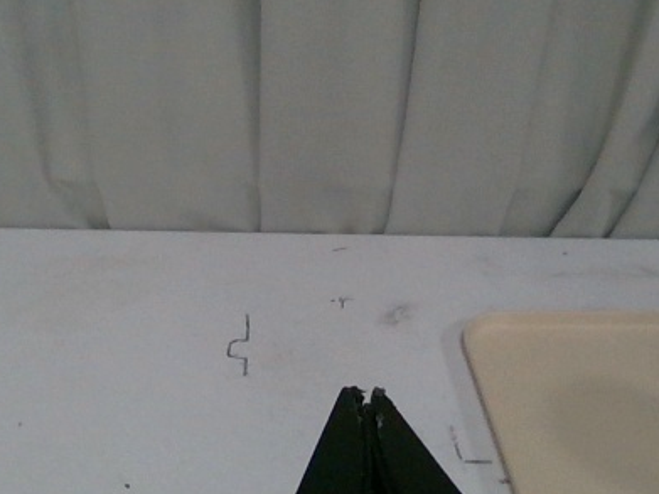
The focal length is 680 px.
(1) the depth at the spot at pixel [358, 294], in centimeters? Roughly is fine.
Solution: About 57 centimeters
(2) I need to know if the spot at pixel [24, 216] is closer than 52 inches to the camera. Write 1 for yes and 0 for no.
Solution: 1
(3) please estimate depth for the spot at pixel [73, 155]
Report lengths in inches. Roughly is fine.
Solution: About 23 inches
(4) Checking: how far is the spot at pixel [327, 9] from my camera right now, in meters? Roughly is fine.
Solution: About 0.51 meters
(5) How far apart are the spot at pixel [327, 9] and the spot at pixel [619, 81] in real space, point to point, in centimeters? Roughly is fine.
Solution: About 25 centimeters
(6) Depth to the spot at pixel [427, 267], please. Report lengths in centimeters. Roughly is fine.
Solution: About 62 centimeters
